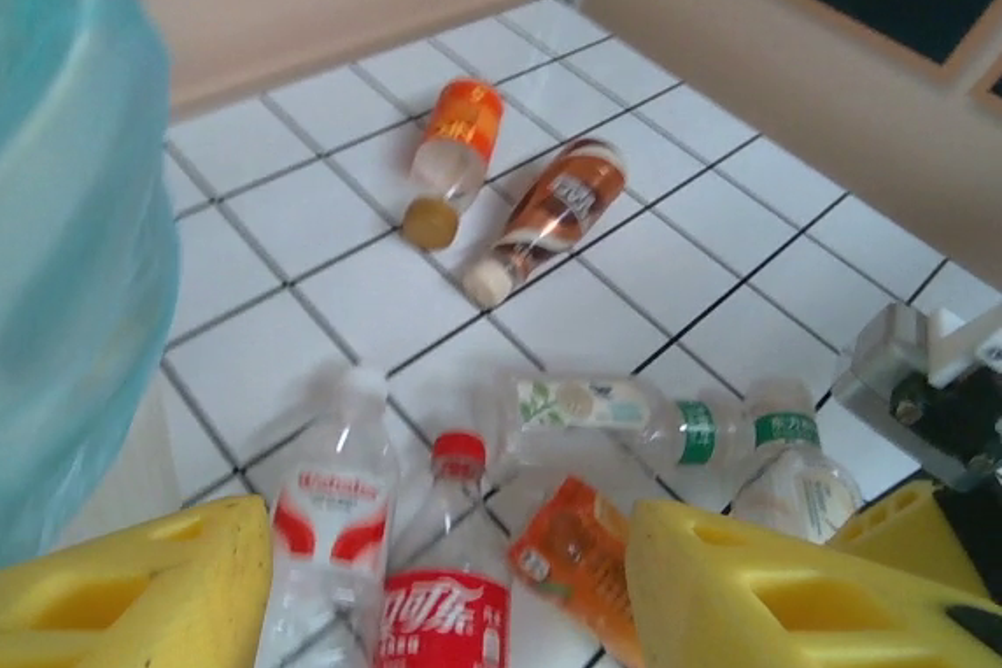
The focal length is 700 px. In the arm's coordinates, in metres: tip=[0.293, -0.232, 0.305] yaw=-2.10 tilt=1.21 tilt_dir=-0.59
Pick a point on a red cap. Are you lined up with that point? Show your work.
Red cap: pixel (459, 442)
Spot straight below the gripper: below the image
Offset right in the image ≈ 0.048 m
Offset up in the image ≈ 0.153 m
Image right, in the arm's axes = (cos(yaw), sin(yaw)) = (cos(-2.10), sin(-2.10)) = (-0.505, -0.863)
Image up, in the arm's axes = (-sin(yaw), cos(yaw)) = (0.863, -0.505)
Move = offset right * image right + offset up * image up = 0.048 * (-0.505, -0.863) + 0.153 * (0.863, -0.505) = (0.108, -0.119) m
Target = tip + move = (0.293, -0.232) + (0.108, -0.119) = (0.401, -0.351) m
Distance to move = sqrt(0.108^2 + (-0.119)^2) = 0.161 m
Lined up (within 0.02 m)? 0.161 >= 0.02, so no
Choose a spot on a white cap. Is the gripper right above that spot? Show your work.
White cap: pixel (486, 283)
Spot straight below the gripper: below the image
Offset right in the image ≈ 0.071 m
Offset up in the image ≈ 0.285 m
Image right, in the arm's axes = (cos(yaw), sin(yaw)) = (cos(-2.10), sin(-2.10)) = (-0.505, -0.863)
Image up, in the arm's axes = (-sin(yaw), cos(yaw)) = (0.863, -0.505)
Move = offset right * image right + offset up * image up = 0.071 * (-0.505, -0.863) + 0.285 * (0.863, -0.505) = (0.210, -0.205) m
Target = tip + move = (0.293, -0.232) + (0.210, -0.205) = (0.503, -0.437) m
Distance to move = sqrt(0.210^2 + (-0.205)^2) = 0.293 m
Lined up (within 0.02 m)? 0.293 >= 0.02, so no
